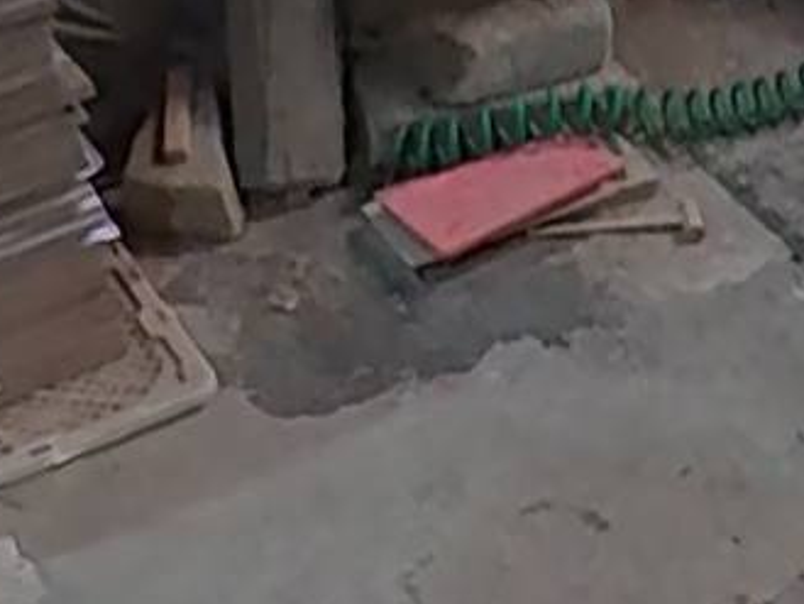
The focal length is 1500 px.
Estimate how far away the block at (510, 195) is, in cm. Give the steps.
Edge pixels: (381, 234), (621, 162)
True span ≈ 24.9 cm
Span in the image = sqrt((621 - 381)^2 + (234 - 162)^2) = 251 px
Distance = focal length * true span / span in the image = 1500 * 24.9 / 251 = 148.8 cm
